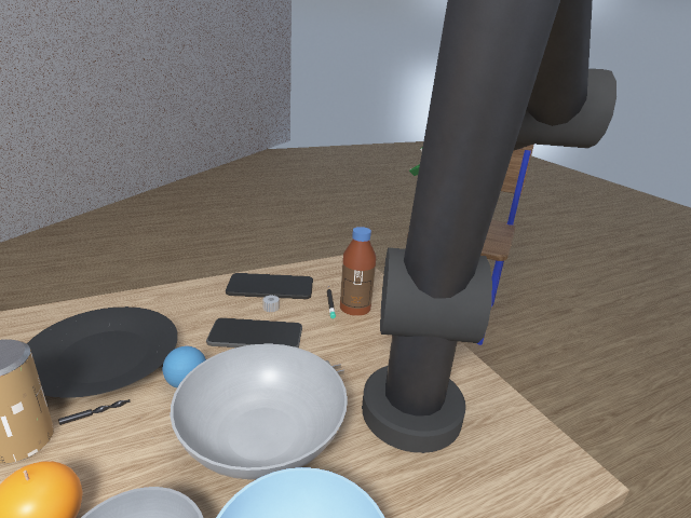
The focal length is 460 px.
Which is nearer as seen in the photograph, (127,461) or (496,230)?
(127,461)

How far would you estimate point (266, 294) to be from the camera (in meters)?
0.83

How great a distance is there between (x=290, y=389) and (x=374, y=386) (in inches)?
4.30

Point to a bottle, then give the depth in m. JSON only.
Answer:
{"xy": [357, 274], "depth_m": 0.763}

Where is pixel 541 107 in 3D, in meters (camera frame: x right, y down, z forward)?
(0.224, -0.173, 0.526)

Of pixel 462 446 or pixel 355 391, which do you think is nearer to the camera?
pixel 462 446

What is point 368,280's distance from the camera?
0.77 metres

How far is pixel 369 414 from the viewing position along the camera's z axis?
0.56 metres

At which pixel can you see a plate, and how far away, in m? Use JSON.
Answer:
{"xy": [102, 350], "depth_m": 0.669}

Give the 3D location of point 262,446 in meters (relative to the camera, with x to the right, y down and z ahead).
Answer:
(-0.096, 0.218, 0.536)

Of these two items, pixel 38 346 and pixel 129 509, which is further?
pixel 38 346

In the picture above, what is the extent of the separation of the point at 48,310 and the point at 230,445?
0.44 m

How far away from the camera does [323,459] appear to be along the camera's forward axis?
530 millimetres

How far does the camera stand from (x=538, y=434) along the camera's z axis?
0.58 metres

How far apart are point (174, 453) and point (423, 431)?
28.6cm

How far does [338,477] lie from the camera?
17.17 inches

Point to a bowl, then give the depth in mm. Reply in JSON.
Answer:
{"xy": [258, 410], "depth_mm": 584}

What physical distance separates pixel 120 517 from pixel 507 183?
6.822ft

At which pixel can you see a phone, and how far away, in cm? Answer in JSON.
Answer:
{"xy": [270, 286], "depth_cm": 85.3}

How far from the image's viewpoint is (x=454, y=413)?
0.56 meters

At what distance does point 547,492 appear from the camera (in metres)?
0.51
